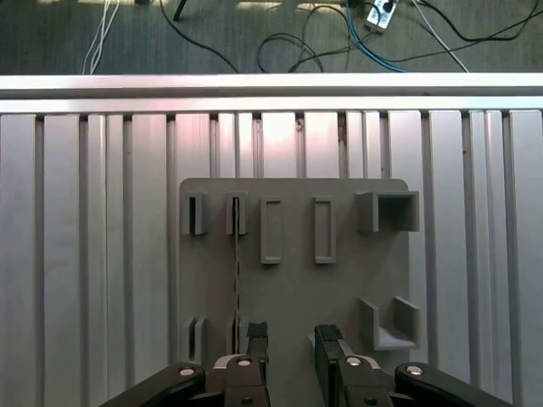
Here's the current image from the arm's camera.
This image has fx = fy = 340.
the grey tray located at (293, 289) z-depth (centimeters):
30.0
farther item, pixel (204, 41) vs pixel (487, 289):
pixel (204, 41)
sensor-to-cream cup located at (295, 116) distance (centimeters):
not visible
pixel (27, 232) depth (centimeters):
30.1
